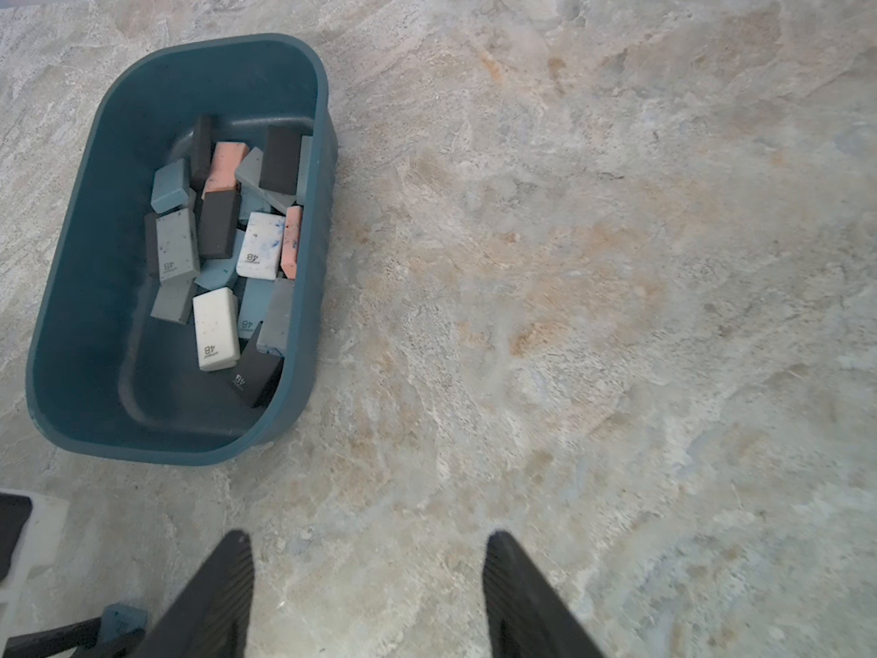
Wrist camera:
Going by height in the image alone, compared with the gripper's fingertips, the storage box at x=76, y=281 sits higher.
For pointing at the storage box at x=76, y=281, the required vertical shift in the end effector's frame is down.
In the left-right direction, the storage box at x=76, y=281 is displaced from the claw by 19 centimeters left.
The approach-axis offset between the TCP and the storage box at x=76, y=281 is 20 centimeters.
